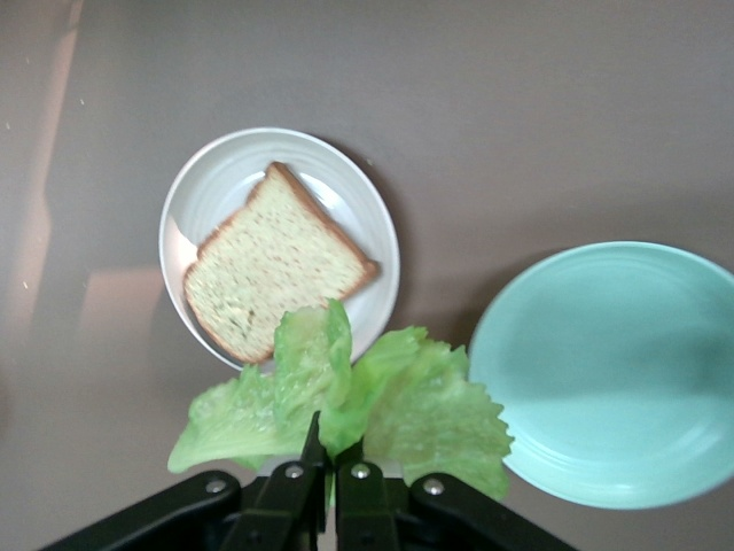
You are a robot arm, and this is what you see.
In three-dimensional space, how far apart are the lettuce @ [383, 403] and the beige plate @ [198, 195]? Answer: They're about 28.2 cm apart.
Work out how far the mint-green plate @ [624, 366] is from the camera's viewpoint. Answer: Its depth is about 32.2 cm.
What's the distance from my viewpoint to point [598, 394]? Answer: That's 33.1 cm.
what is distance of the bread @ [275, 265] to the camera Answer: The camera is 34.6 cm from the bread @ [275, 265].
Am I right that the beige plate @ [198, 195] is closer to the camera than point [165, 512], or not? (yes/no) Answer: no
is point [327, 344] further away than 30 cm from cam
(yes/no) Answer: no
